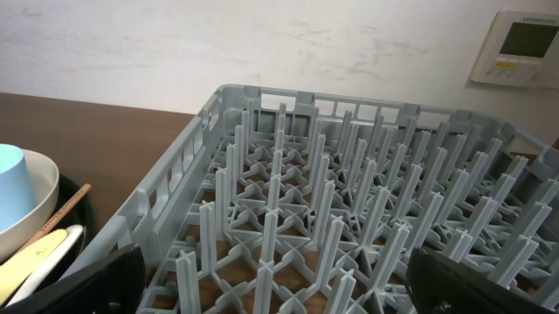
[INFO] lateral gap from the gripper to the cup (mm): 247 to the left
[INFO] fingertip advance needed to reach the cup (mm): 152
